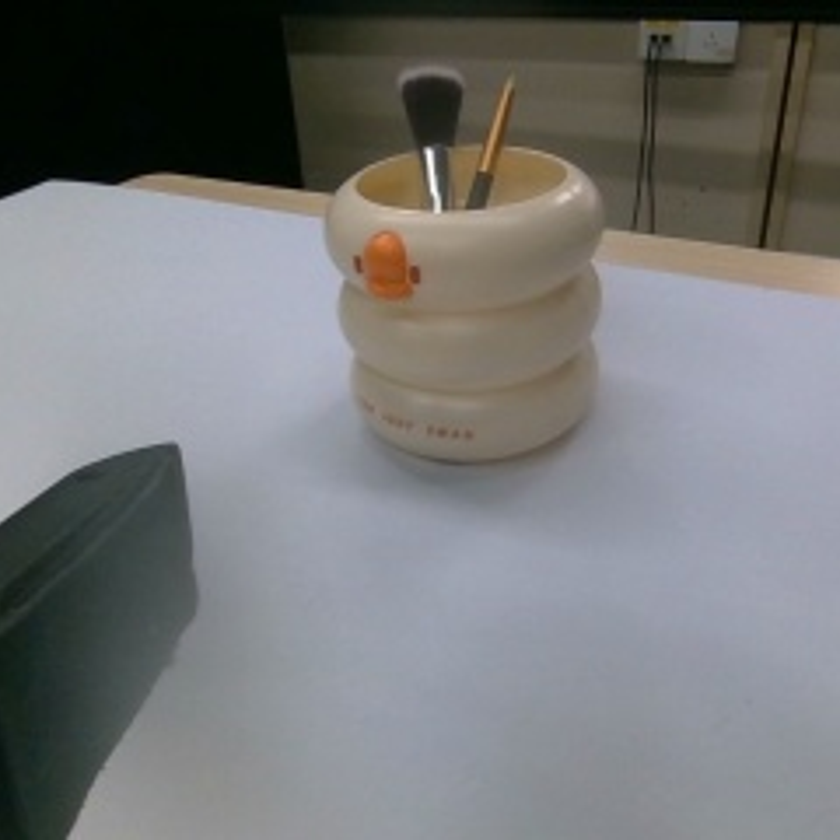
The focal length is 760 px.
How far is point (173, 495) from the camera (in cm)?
8.2
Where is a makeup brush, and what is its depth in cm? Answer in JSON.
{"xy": [428, 124], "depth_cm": 29.4}
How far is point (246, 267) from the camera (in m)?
0.47
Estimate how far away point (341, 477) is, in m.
0.29
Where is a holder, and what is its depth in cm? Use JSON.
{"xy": [463, 327], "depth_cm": 25.9}
